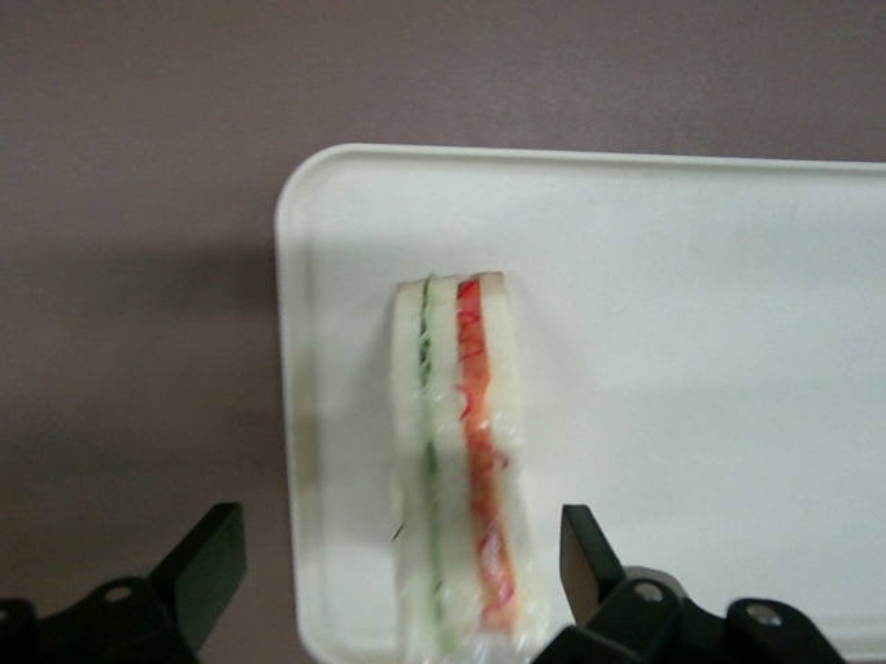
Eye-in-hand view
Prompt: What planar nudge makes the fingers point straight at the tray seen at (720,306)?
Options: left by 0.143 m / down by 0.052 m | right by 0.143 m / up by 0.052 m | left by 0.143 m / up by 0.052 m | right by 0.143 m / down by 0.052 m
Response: right by 0.143 m / up by 0.052 m

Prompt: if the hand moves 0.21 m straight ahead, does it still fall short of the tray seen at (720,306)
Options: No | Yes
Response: No

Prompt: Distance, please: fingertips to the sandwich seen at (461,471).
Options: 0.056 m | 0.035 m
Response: 0.035 m

